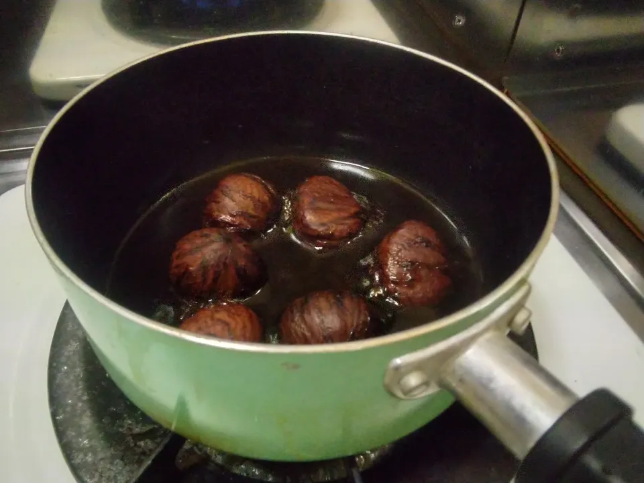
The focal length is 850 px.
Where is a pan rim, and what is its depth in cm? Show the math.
Pixel: (302, 348)
Edges: (29, 219), (552, 227)
Size in pixels = √((552 - 29)² + (227 - 219)²) = 523 px
Real size ≈ 14.2 cm
Distance from the camera = focal length × real size / size in pixels = 850 × 14.2 / 523 = 23.1 cm
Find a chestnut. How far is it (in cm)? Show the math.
Pixel: (215, 265)
Edges: (172, 259), (265, 272)
Size in pixels = √((265 - 172)² + (272 - 259)²) = 94 px
Real size ≈ 3.6 cm
Distance from the camera = focal length × real size / size in pixels = 850 × 3.6 / 94 = 32.6 cm
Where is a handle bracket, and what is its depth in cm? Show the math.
Pixel: (437, 355)
Edges: (388, 390), (529, 292)
Size in pixels = √((529 - 388)² + (390 - 292)²) = 172 px
Real size ≈ 4.7 cm
Distance from the camera = focal length × real size / size in pixels = 850 × 4.7 / 172 = 23.2 cm
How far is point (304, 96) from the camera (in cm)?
38.5
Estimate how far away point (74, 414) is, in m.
0.29
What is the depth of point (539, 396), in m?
0.22
